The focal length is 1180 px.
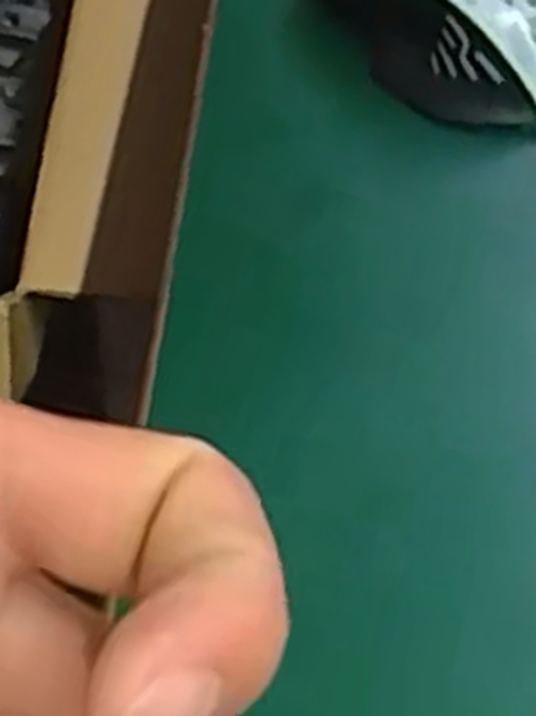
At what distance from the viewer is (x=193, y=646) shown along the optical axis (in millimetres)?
142

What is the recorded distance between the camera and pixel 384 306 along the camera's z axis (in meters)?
0.344

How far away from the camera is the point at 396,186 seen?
1.235ft

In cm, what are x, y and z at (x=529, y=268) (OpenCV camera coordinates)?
(7.7, -2.6, 34.8)

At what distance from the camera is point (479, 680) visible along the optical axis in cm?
30.4

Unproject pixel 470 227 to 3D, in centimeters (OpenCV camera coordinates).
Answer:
(6.2, -4.0, 36.0)

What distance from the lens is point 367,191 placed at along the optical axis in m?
0.378

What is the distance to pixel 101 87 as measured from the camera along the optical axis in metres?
0.872

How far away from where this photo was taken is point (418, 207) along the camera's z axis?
1.213 ft

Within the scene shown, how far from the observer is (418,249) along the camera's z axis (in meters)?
0.357

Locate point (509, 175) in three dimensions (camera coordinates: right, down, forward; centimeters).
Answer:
(7.6, -5.8, 37.0)

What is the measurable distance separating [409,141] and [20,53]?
0.412m

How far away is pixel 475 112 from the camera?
0.379m
